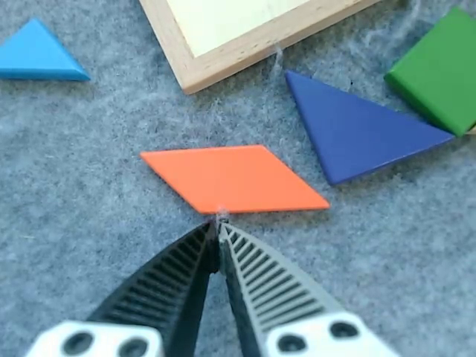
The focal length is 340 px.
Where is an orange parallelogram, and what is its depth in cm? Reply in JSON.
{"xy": [234, 179], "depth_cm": 12.6}
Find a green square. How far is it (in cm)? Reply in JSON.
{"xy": [439, 71], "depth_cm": 12.1}
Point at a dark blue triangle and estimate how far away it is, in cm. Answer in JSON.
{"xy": [357, 126], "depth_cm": 12.3}
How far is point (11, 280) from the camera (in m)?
0.141
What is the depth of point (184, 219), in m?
0.136
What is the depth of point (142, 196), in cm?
13.8
